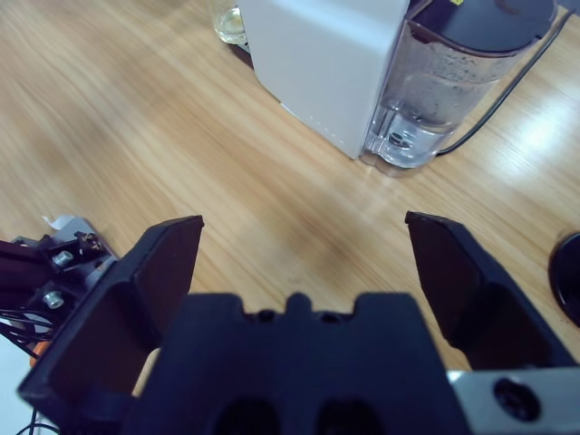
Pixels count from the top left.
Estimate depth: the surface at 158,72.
Approximately 14.6 inches
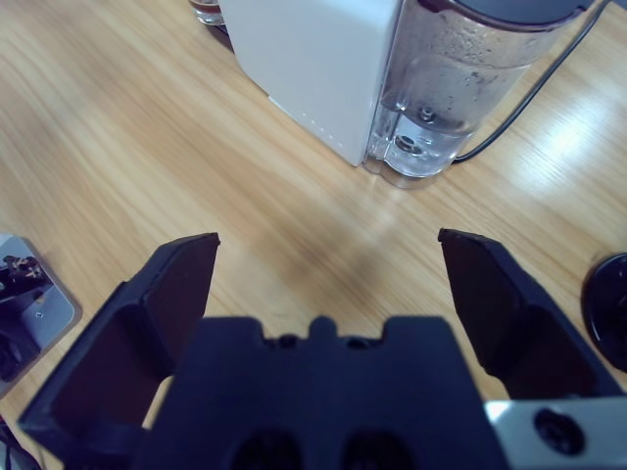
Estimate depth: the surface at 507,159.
Approximately 11.4 inches
